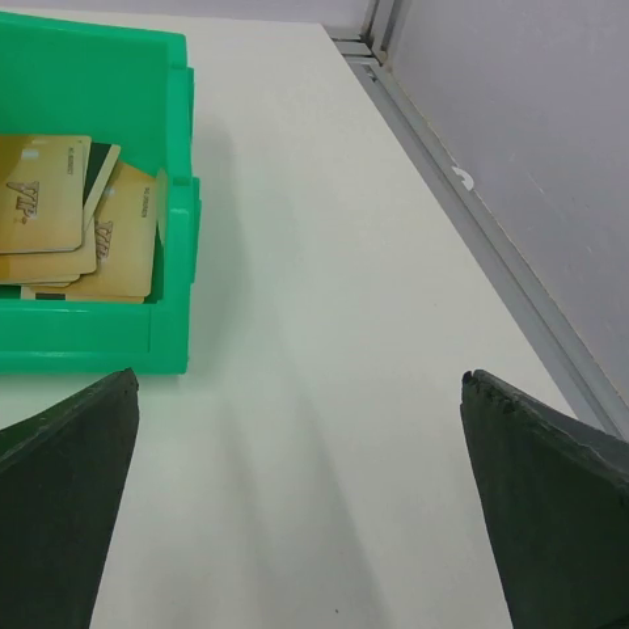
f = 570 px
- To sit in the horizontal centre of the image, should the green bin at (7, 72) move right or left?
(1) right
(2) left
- 1
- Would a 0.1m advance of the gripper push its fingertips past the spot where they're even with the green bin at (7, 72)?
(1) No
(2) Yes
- 1
